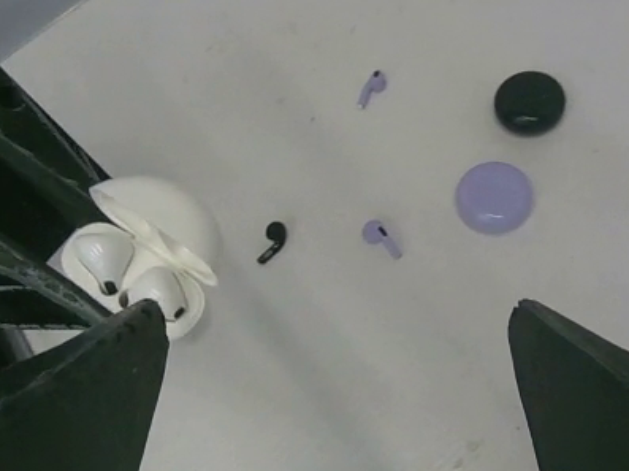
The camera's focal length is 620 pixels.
### What gripper opening do I need for the round purple disc at pixel column 495, row 191, in inches? Roughly is fine.
around 2in

### I'm wondering how far the white earbud at pixel column 105, row 254 is from the round purple disc at pixel column 495, row 191. I need it in inches. Roughly is fine.
around 11in

### What is the depth value of the round purple disc at pixel column 495, row 191, in inches? Roughly is fine.
around 16in

### Which is nearest the camera out of the white earbud at pixel column 105, row 254 and the purple earbud at pixel column 376, row 233?
the white earbud

